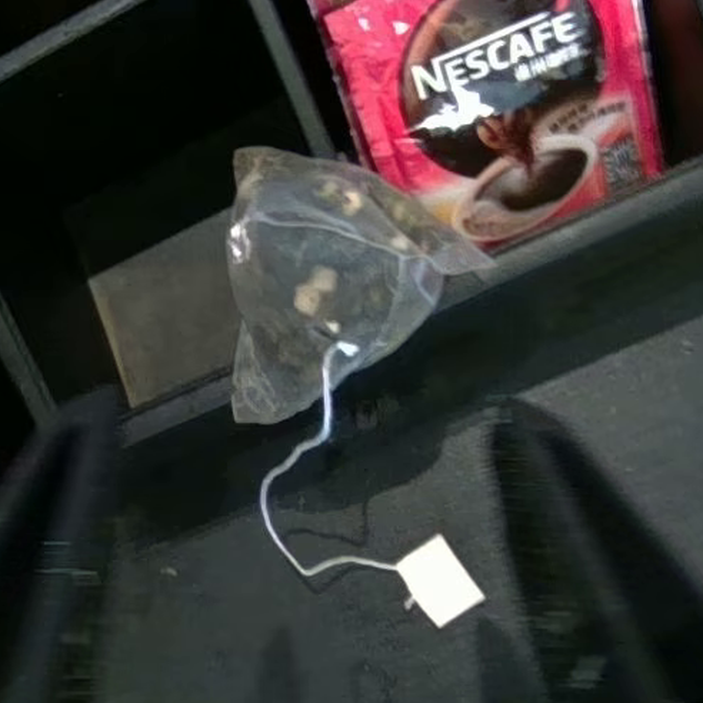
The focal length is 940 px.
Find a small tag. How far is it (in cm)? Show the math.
Pixel: (439, 583)
Edge pixels: (415, 550), (460, 613)
Apparent size = √((460 − 415)² + (613 − 550)²) = 77 px
True size ≈ 2.1 cm
Depth = focal length × true size ÷ apparent size = 940 × 2.1 ÷ 77 = 25.6 cm
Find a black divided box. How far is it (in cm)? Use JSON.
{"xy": [77, 69], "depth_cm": 20.4}
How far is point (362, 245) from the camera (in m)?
0.170
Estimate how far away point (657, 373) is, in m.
0.244
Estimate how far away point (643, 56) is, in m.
0.205
